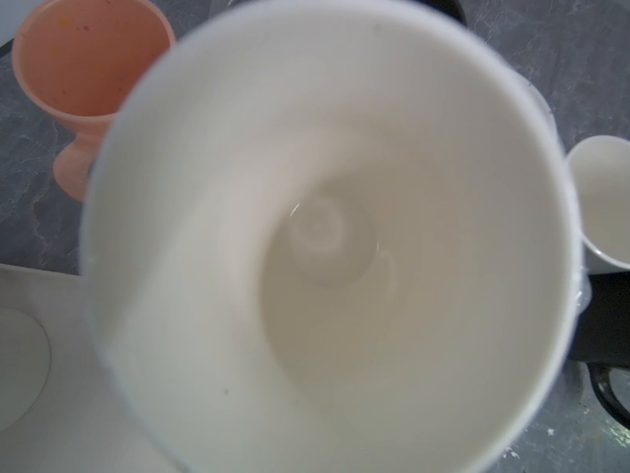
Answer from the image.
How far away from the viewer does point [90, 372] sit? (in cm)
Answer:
21.1 cm
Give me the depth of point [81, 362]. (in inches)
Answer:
8.4 in
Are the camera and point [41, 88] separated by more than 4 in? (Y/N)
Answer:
Y
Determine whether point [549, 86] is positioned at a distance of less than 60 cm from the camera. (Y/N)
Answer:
Y
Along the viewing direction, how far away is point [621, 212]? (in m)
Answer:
0.172 m
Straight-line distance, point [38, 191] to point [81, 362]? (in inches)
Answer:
5.6 in
